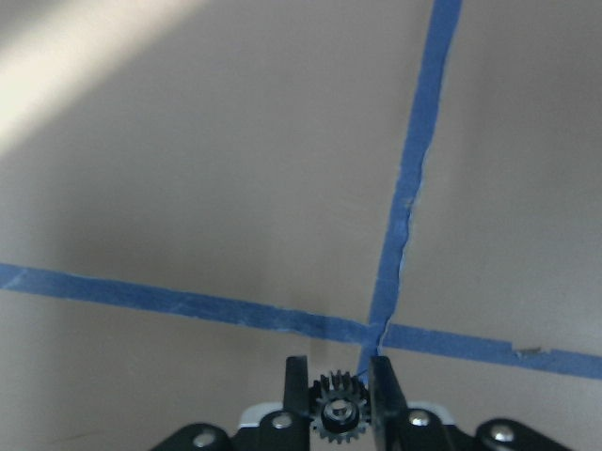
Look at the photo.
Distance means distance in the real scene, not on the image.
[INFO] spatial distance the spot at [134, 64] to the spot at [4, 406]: 14cm
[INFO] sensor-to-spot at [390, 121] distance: 16cm
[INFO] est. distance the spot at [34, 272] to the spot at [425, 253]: 15cm
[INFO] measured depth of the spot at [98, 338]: 17cm
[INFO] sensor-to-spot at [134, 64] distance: 15cm
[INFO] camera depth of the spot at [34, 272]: 16cm
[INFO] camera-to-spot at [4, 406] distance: 17cm
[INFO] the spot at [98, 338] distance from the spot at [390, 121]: 14cm
